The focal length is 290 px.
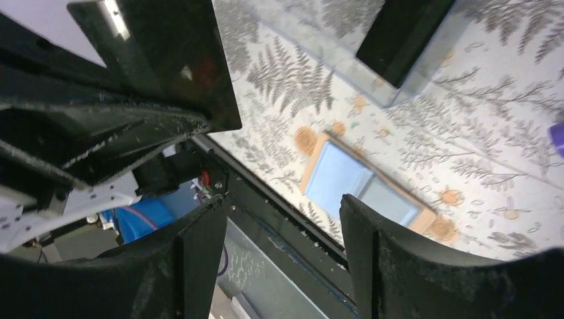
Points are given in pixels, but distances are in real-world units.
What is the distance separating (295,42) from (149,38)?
0.243 m

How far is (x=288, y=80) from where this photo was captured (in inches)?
14.78

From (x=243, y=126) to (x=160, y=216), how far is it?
1.717ft

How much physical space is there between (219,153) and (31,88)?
43.8 centimetres

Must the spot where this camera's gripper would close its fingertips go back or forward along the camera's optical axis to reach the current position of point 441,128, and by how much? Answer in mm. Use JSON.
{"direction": "forward", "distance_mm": 113}

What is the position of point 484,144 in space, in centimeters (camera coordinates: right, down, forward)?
(17.0, -1.6, 24.3)

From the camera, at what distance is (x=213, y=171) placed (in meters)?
0.582

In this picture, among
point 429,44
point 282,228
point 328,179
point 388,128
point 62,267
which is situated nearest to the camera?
point 62,267

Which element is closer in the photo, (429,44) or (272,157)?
(429,44)

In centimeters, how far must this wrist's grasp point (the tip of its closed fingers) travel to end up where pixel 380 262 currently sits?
7.1

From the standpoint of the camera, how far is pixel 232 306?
0.724 metres

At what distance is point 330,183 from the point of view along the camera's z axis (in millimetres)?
371

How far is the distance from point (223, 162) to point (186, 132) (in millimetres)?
400

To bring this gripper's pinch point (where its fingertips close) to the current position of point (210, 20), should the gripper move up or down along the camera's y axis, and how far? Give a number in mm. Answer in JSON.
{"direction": "up", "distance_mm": 85}

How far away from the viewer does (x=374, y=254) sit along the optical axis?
0.092 m

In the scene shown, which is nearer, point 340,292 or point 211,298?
point 211,298

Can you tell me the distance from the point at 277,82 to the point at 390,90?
0.158 metres

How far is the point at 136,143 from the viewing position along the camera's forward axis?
0.529 ft

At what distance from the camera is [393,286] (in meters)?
0.076

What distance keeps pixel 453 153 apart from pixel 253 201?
0.345m

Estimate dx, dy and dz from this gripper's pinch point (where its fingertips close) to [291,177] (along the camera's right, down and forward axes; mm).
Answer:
(11, 4, 282)

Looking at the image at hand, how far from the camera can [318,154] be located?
1.219ft

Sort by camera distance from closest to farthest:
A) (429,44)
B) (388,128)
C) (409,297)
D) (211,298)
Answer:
(409,297) → (211,298) → (429,44) → (388,128)

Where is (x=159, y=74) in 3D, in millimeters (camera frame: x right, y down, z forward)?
(-64, -45, 145)

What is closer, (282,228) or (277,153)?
(277,153)

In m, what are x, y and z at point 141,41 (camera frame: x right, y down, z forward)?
(-0.067, -0.057, 0.135)

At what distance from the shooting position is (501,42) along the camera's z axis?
8.44 inches
